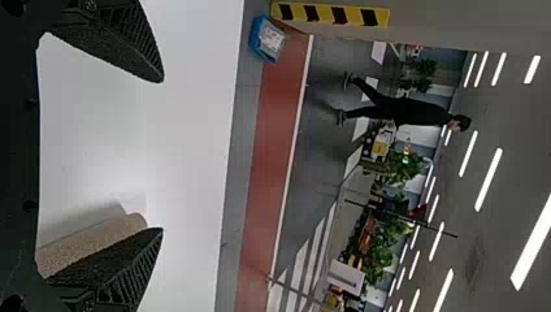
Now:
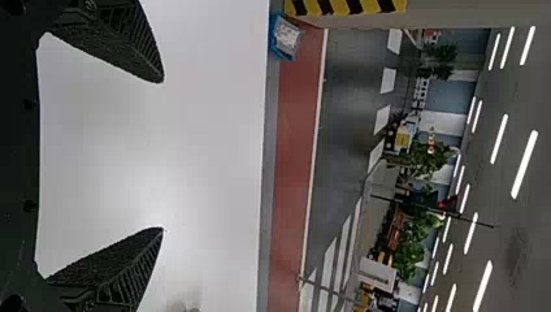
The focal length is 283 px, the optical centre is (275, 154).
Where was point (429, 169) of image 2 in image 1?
[402, 178]
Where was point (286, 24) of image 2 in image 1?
[271, 27]
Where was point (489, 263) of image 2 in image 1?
[450, 270]
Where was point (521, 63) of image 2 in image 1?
[493, 83]
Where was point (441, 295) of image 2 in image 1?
[405, 299]
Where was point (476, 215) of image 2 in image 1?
[442, 224]
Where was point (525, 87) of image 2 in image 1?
[494, 107]
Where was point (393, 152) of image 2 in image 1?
[369, 159]
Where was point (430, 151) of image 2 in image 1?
[405, 160]
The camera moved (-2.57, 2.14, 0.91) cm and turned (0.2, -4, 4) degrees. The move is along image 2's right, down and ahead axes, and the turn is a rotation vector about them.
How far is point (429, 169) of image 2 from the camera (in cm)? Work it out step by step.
Match in image 1: (402, 178)
Lens distortion: small
With the camera's turn undone = (402, 178) rotated by (-0.2, 4, -4) degrees = (428, 170)
Shift in x = 428 − 429 = -1 px, too small to triangulate
Estimated depth ≈ 821.1 cm
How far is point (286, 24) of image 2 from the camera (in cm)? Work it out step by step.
Match in image 1: (271, 27)
Lens distortion: small
With the camera's turn undone = (271, 27) rotated by (-0.2, 4, -4) degrees = (282, 28)
Shift in x = 282 − 286 = -4 px, too small to triangulate
Estimated depth ≈ 184.9 cm
